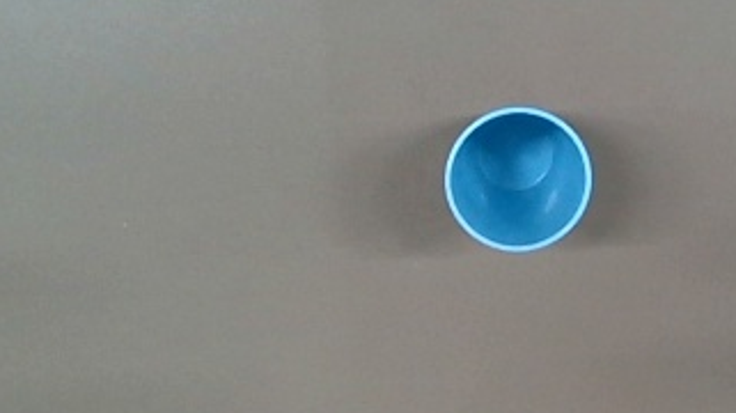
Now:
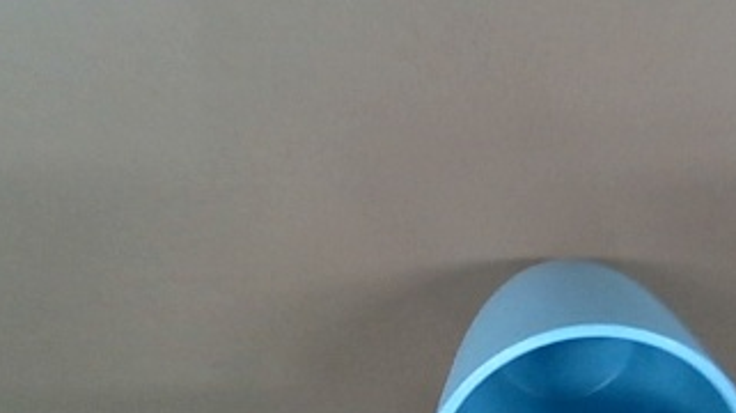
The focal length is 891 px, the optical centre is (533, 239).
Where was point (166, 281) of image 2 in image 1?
[311, 135]
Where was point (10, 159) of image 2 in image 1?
[232, 75]
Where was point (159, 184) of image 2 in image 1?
[307, 84]
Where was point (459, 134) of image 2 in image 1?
[457, 50]
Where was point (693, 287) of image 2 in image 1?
[583, 125]
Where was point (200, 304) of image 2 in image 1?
[329, 146]
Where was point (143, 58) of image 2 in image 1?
[298, 20]
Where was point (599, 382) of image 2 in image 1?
[537, 179]
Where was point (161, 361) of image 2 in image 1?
[309, 178]
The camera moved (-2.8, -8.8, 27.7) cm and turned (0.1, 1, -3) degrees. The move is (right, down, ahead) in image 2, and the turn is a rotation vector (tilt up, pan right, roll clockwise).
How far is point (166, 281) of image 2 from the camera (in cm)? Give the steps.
In image 1: (311, 135)
Lens distortion: small
Corrected for the turn = (311, 135) rotated by (-0.1, -1, 3) degrees = (300, 124)
Shift in y = 124 - 281 = -157 px
Pixels from centre = 124 - 239 = -115 px
Depth = (focal length * move down - pixels from centre * move ahead) / shift = (891 * (-8.8) - (-115) * 27.7) / (-157) = (-7840.8 - (-3185.5)) / (-157) = -4655.3 / (-157) = 29.7 cm
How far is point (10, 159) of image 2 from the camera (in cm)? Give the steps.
In image 1: (232, 75)
Lens distortion: small
Corrected for the turn = (232, 75) rotated by (-0.1, -1, 3) degrees = (224, 60)
Shift in x = 224 - 10 = 214 px
Pixels from centre = 224 - 533 = -309 px
Depth = (focal length * move right - pixels from centre * move ahead) / shift = (891 * (-2.8) - (-309) * 27.7) / 214 = (-2494.8 - (-8559.3)) / 214 = 6064.5 / 214 = 28.3 cm
